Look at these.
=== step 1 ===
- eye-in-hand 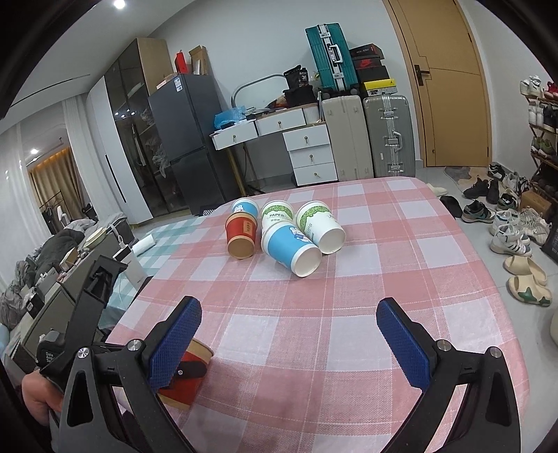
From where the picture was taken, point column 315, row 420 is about 6 in away.
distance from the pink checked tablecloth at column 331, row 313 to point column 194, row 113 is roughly 86 in
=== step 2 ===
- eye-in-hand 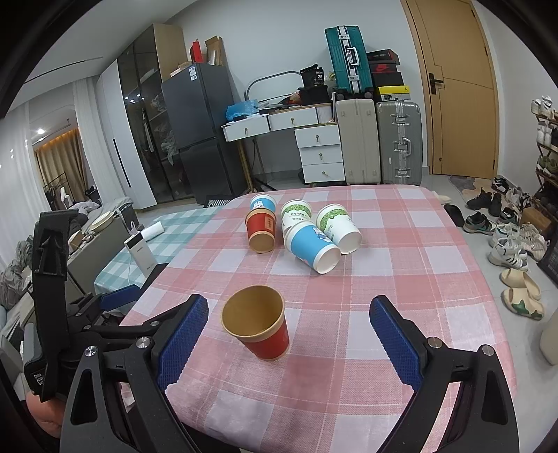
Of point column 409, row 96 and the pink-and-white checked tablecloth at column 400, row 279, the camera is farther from point column 409, row 96.
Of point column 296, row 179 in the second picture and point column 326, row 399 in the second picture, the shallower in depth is point column 326, row 399 in the second picture.
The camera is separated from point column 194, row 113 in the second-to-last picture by 67 in.
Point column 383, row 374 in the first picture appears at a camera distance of 7 in.
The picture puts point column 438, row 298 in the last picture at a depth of 10 in.
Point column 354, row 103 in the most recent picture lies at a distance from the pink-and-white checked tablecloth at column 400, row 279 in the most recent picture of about 64 in.
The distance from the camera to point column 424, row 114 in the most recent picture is 68 in.
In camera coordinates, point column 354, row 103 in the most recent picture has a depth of 55 in.
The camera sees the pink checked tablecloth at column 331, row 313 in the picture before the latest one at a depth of 11 in.
